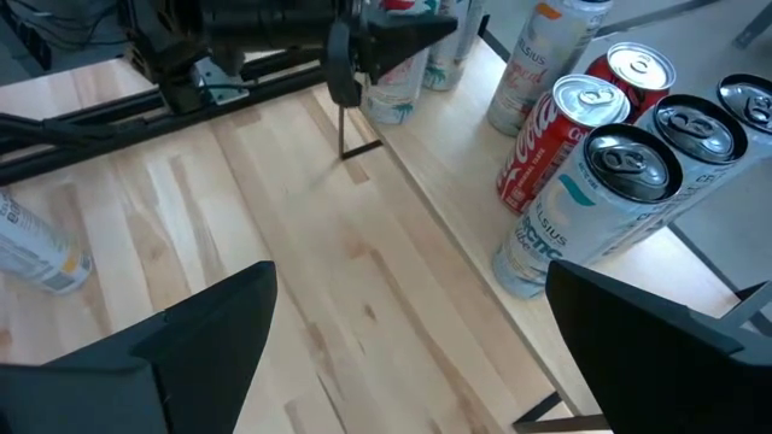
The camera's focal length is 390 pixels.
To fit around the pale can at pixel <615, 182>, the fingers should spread 2.1 inches.
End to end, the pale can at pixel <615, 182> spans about 6.1 inches.
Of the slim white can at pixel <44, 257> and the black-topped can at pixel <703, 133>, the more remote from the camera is the slim white can.
